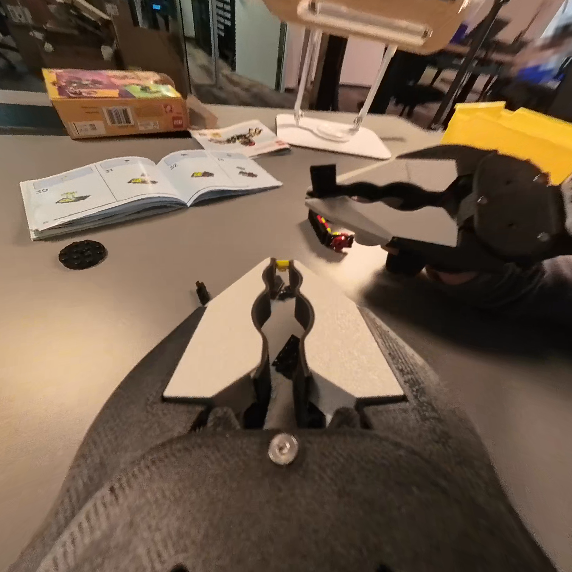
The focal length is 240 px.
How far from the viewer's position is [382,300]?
0.227 meters

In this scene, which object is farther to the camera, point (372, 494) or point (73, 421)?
point (73, 421)

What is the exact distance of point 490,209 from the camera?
15.6cm

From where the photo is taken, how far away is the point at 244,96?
3.133 meters

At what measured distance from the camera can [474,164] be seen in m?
0.164

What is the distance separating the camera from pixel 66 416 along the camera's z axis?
0.438 feet

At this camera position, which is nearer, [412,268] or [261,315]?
[261,315]

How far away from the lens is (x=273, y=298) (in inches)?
8.15

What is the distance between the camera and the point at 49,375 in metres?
0.145

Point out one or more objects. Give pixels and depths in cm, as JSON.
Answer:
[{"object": "round black plate", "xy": [82, 254], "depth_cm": 20.2}, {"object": "open booklet", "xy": [148, 185], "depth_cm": 25.4}, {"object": "grey table", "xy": [93, 325], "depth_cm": 16.8}]

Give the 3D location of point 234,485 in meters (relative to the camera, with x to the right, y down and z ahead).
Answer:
(-0.010, 0.037, 0.045)

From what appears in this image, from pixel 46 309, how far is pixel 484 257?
30.1 centimetres

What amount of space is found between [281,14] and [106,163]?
1.061 ft

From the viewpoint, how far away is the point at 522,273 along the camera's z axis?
0.649ft

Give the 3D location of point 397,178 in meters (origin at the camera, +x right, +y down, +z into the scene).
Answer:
(0.076, -0.073, 0.163)

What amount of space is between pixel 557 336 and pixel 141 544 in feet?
1.129

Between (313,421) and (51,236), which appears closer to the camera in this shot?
(313,421)

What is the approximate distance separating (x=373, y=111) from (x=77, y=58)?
98.22 inches
